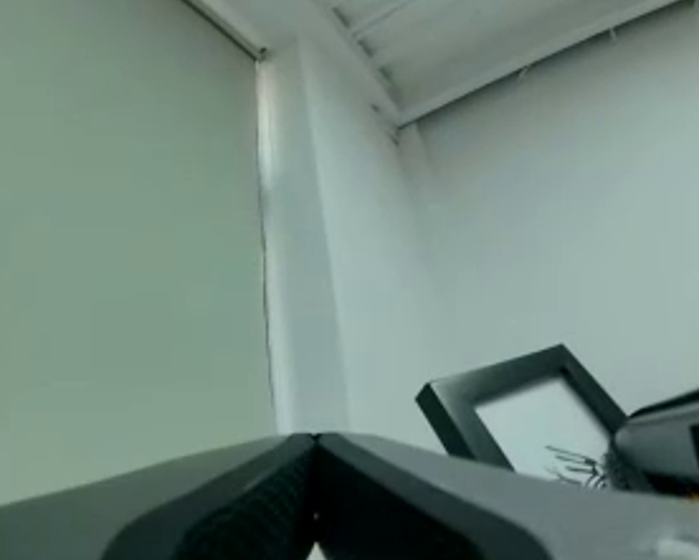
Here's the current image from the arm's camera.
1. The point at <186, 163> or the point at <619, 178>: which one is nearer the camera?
The point at <186, 163>
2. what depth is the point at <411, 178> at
196.5 cm
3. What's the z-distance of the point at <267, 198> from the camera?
113.5 cm
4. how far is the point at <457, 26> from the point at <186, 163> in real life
169.3 cm
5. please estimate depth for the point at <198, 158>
94.2 cm
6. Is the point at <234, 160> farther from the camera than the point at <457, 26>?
No
